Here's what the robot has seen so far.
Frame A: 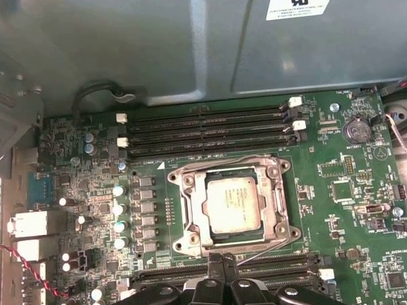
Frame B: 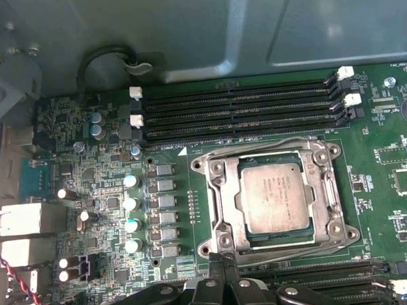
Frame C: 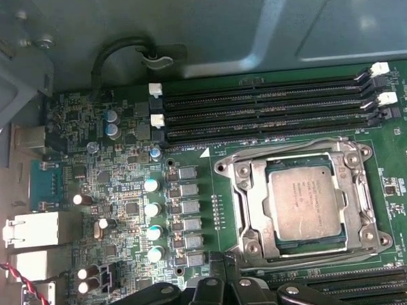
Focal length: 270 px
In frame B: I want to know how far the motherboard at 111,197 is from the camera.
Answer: Its depth is about 180 millimetres.
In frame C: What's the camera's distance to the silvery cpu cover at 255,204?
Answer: Roughly 161 millimetres from the viewpoint.
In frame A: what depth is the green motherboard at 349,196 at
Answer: Roughly 221 millimetres.
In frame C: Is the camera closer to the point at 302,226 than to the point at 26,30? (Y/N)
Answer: N
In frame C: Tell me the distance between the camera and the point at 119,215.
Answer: It's about 166 millimetres away.
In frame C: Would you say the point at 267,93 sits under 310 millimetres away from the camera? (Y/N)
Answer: Y
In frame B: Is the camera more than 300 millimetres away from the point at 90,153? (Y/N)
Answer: N
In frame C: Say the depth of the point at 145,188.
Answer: 163 millimetres, roughly.
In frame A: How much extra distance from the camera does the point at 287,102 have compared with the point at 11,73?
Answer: 59 millimetres more distance.
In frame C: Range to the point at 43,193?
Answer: The camera is 163 millimetres from the point at 43,193.
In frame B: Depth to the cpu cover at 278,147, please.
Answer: The depth is 184 millimetres.
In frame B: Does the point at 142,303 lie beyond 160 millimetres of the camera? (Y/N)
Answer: N
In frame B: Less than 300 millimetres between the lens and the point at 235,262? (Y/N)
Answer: Y
